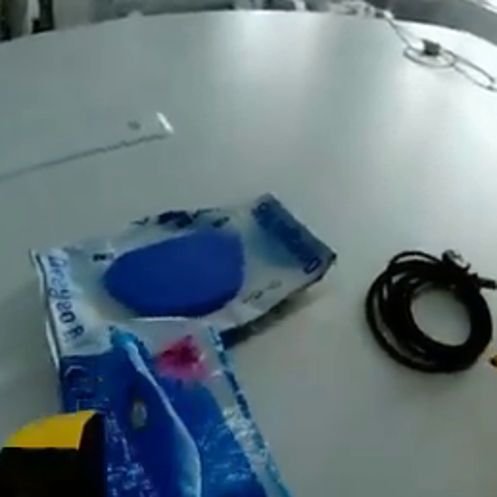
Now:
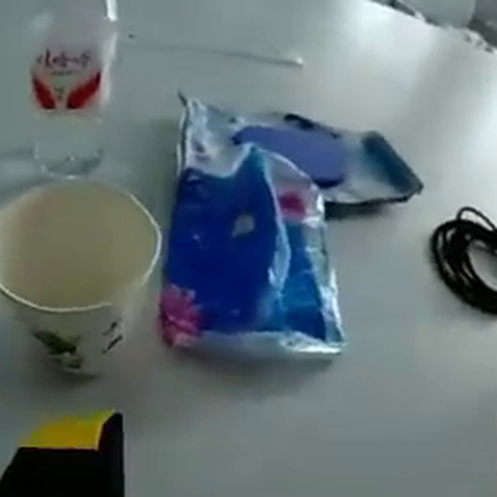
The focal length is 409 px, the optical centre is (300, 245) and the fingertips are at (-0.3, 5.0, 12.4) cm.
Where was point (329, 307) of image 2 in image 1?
[266, 474]
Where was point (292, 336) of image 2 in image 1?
out of view
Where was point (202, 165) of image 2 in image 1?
[78, 344]
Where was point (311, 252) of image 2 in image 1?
[227, 415]
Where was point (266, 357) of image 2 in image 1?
out of view
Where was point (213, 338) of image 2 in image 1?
out of view
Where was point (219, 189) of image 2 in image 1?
[102, 370]
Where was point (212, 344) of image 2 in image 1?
out of view
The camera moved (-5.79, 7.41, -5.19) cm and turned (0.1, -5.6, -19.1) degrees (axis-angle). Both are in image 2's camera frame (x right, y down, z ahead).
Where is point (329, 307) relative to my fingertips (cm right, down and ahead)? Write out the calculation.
Match in image 1: (266, 474)
Lens distortion: too large to triangulate
Estimated depth ~ 25.3 cm
Right of the camera = (x - centre x) * depth / focal length = (329 - 300) * 25.3 / 409 = 1.8 cm
Down from the camera = (y - centre y) * depth / focal length = (307 - 245) * 25.3 / 409 = 3.8 cm
Offset = (right, down, depth) - fingertips = (1.8, 3.8, 25.3) - (-0.3, 5.0, 12.4) = (2.1, -1.2, 12.9) cm
Would the fingertips close on that exact spot? no
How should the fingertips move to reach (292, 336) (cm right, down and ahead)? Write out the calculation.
Match in image 1: out of view, so can't triangulate
Estimated depth ~ 21.1 cm
Right of the camera = (x - centre x) * depth / focal length = (292 - 300) * 21.1 / 409 = -0.4 cm
Down from the camera = (y - centre y) * depth / focal length = (336 - 245) * 21.1 / 409 = 4.7 cm
Offset = (right, down, depth) - fingertips = (-0.4, 4.7, 21.1) - (-0.3, 5.0, 12.4) = (-0.1, -0.3, 8.7) cm
Would the fingertips close on that exact spot? no
